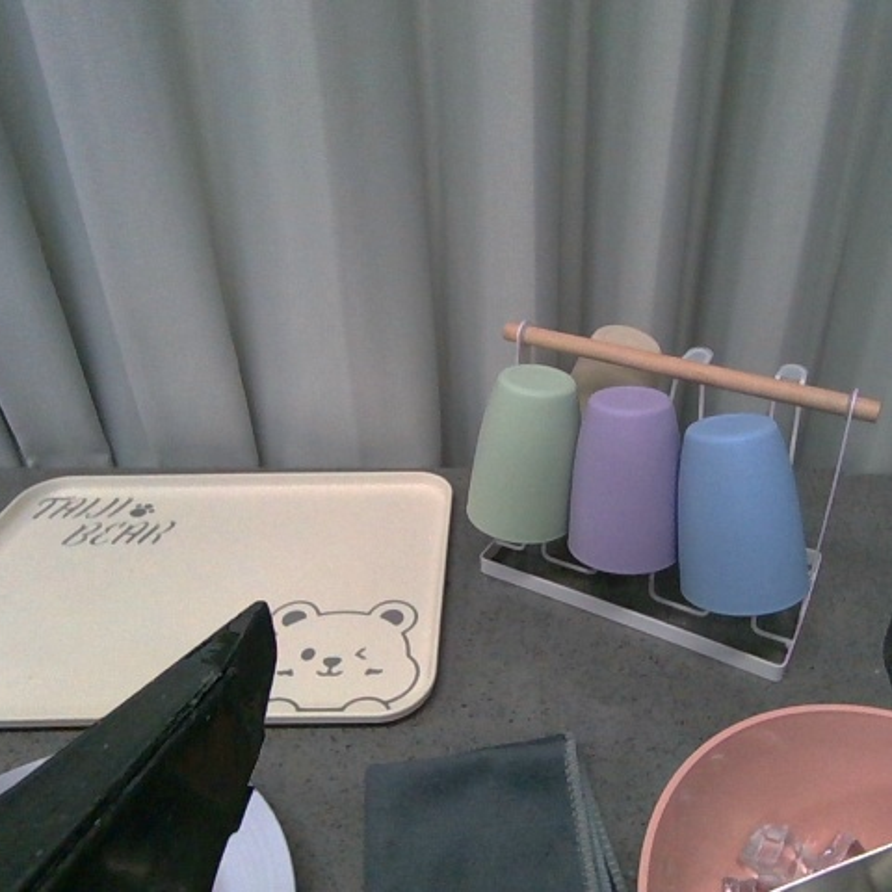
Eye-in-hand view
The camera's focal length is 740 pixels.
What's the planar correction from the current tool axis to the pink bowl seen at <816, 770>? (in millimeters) 135 millimeters to the right, 226 millimeters down
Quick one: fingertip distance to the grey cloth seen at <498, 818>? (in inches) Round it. 13 inches
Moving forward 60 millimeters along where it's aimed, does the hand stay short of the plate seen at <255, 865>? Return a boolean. true
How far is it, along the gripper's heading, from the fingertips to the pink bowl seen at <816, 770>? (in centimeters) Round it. 15 centimeters
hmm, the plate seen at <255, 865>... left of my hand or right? left
